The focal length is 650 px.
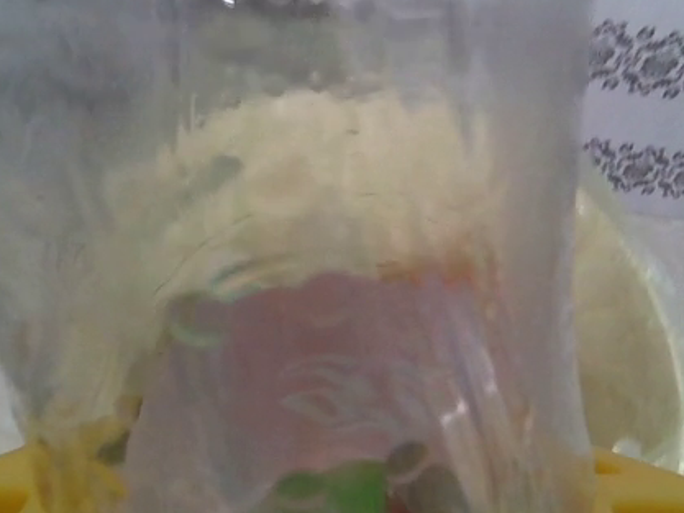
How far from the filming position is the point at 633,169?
0.674 meters

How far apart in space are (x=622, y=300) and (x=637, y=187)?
1.374 ft

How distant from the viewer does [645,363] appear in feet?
0.992

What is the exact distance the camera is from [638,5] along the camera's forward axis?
50.4cm

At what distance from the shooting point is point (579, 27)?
51.5 centimetres

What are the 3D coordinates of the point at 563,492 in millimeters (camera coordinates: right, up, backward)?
(25, -27, -74)

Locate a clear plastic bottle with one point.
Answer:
[340, 156]

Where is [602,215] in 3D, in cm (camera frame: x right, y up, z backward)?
(13.8, 2.2, -34.2)

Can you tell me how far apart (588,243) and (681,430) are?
0.390 ft

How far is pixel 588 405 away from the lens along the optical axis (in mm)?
338

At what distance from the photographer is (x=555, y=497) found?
0.074m

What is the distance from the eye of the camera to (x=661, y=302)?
0.998 feet

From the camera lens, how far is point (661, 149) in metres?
0.650
